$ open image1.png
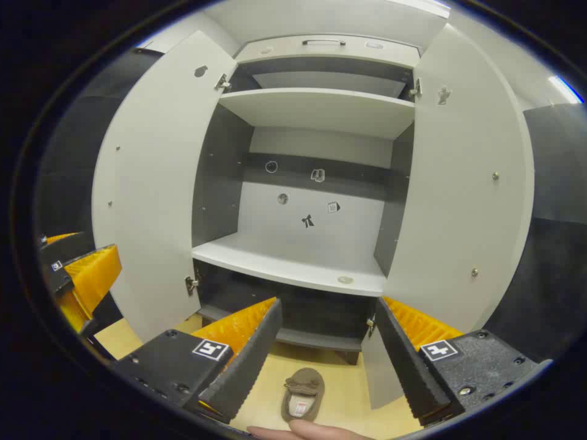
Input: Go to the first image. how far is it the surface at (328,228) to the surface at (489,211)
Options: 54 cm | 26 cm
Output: 54 cm
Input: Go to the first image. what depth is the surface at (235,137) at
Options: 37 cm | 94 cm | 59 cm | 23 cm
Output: 59 cm
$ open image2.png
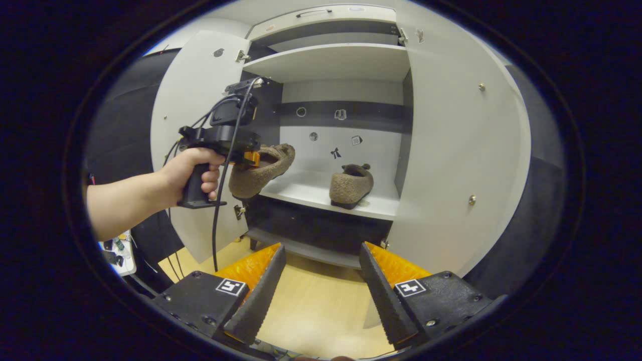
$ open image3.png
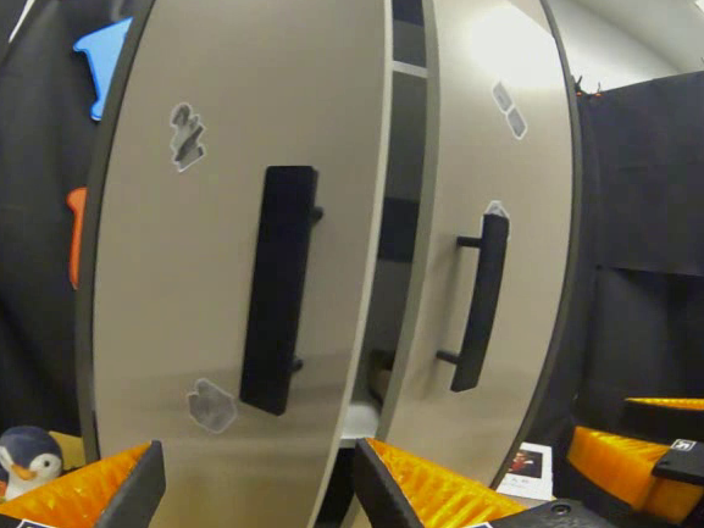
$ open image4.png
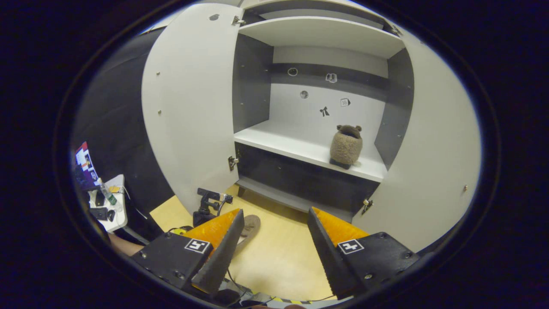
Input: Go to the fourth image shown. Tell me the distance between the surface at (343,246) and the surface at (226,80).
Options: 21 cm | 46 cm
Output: 46 cm
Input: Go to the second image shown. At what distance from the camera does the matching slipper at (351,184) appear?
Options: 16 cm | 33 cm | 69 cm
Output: 33 cm
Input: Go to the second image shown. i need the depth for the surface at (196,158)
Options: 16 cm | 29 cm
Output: 16 cm
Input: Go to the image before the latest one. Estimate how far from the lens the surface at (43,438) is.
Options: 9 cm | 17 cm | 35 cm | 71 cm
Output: 35 cm
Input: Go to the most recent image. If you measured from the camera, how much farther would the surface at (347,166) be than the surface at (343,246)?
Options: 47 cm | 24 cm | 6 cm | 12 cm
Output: 24 cm
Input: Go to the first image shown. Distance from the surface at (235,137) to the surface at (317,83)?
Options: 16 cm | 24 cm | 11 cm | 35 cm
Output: 35 cm
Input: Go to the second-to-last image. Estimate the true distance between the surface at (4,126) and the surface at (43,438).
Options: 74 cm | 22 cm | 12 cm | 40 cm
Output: 74 cm
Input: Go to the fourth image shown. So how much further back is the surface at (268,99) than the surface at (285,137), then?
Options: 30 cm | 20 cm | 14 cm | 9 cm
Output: 14 cm
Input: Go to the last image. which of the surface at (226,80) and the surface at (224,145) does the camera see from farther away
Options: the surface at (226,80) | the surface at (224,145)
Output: the surface at (224,145)
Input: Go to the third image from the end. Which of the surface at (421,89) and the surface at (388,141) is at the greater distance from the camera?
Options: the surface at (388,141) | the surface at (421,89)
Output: the surface at (388,141)
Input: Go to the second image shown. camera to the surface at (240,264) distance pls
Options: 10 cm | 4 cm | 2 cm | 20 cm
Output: 10 cm
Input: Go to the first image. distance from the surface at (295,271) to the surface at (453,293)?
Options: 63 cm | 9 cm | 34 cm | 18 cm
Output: 34 cm
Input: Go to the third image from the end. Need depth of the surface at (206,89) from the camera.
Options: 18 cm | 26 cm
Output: 26 cm
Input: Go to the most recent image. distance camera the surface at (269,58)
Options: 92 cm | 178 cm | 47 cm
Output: 47 cm
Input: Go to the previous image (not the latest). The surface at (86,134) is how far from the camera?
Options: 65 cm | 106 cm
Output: 65 cm
